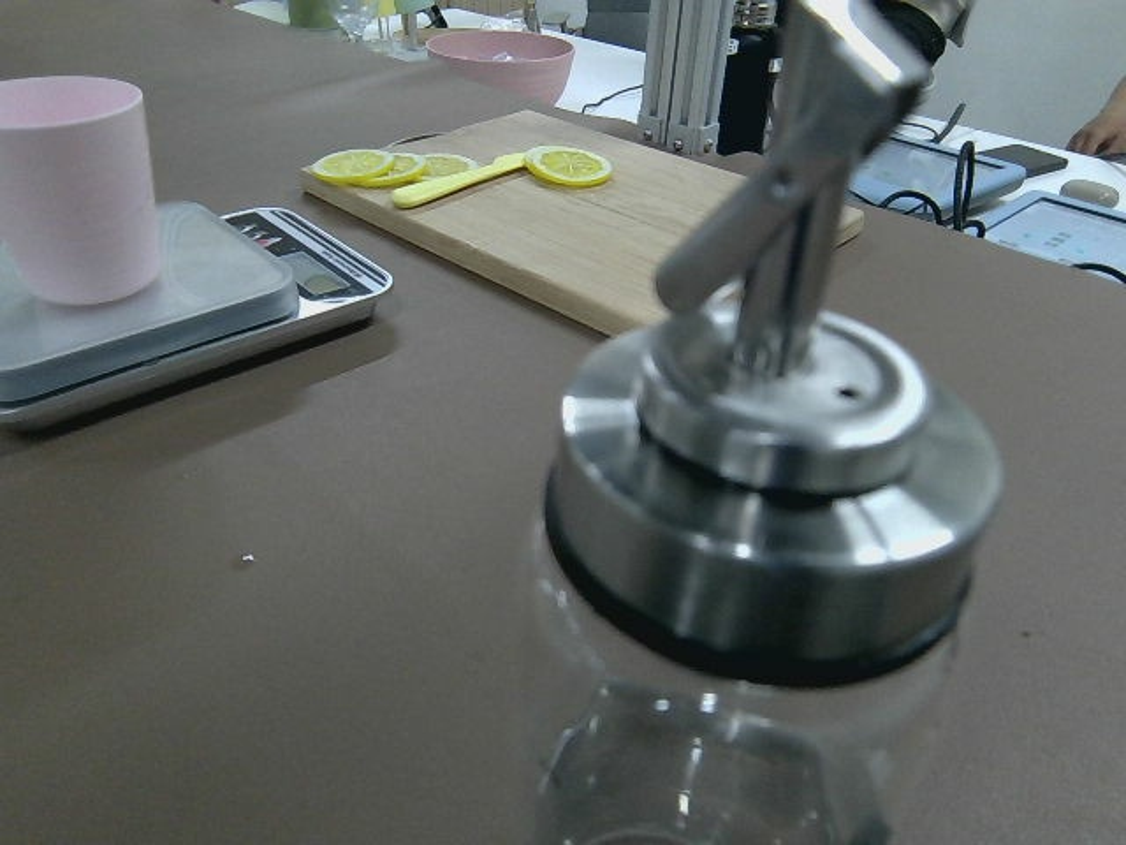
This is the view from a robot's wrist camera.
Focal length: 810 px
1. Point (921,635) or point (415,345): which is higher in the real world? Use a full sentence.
The one that's higher is point (921,635).
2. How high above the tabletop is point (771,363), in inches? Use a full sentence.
Relative to the tabletop, the height of point (771,363) is 6.8 in.
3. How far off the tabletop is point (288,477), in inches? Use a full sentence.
Point (288,477) is 0.0 in above the tabletop.
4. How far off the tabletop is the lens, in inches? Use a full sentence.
The camera is 8.6 in above the tabletop.
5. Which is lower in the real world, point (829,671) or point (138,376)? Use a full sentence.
The one that's lower is point (138,376).
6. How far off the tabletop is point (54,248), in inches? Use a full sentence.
Relative to the tabletop, the height of point (54,248) is 2.8 in.
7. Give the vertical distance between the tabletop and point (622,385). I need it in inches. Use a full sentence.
Relative to the tabletop, the height of point (622,385) is 6.5 in.
